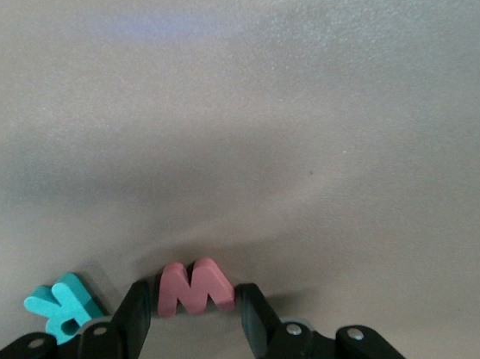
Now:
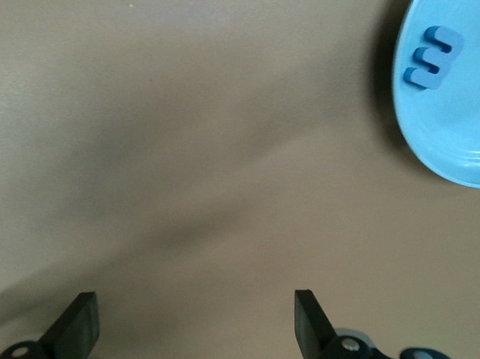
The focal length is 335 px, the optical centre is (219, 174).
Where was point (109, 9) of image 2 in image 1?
out of view
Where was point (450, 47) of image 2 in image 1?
out of view
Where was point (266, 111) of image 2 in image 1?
out of view
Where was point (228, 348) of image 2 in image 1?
out of view
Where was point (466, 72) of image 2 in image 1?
out of view
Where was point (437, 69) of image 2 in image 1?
out of view
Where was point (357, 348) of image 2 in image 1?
on the gripper
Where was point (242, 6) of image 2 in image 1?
out of view
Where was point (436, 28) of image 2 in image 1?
out of view
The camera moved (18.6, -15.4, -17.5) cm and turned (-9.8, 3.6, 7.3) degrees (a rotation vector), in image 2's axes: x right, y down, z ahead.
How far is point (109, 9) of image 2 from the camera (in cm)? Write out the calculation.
In image 1: out of view, so can't triangulate
Depth by eye ≈ 20.6 cm
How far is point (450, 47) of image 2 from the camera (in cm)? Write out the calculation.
In image 1: out of view, so can't triangulate
Depth by eye ≈ 21.5 cm
